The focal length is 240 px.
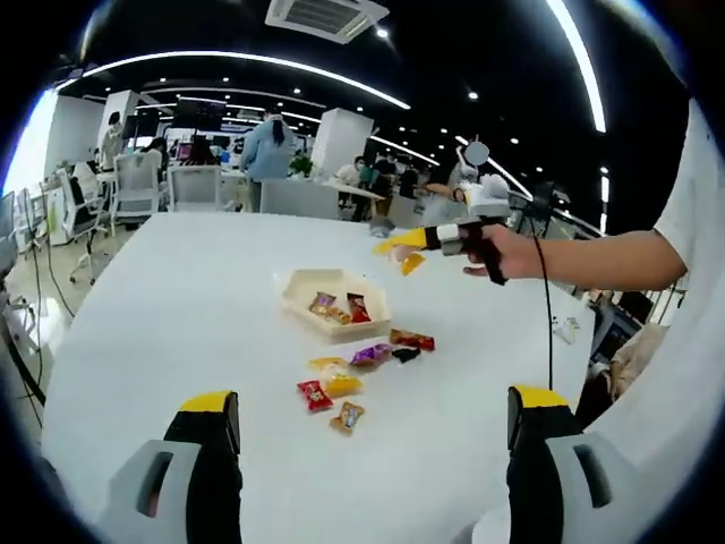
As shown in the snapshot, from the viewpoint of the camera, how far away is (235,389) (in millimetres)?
236

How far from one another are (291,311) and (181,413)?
14.13 inches

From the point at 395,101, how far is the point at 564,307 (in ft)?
14.181

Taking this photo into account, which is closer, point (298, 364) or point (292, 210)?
point (298, 364)

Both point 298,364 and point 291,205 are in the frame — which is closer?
point 298,364

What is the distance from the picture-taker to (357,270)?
26.01 inches

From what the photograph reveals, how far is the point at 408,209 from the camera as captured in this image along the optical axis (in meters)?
5.120

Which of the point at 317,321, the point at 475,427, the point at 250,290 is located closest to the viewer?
the point at 475,427

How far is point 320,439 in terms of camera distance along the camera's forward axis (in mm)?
216

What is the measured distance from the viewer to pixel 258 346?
31.5cm

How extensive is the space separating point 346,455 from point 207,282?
15.86 inches

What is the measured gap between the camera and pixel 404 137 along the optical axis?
5511 millimetres

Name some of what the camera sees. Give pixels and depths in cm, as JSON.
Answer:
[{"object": "beige hexagonal container", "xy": [335, 300], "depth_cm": 47.7}]

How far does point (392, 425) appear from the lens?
255mm

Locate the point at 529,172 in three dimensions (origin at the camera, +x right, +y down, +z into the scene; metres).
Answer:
(4.082, -2.714, 4.649)

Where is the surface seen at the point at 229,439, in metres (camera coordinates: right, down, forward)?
(-0.052, 0.060, 0.064)

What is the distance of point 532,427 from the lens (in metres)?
0.061

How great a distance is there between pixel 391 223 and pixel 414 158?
5562mm
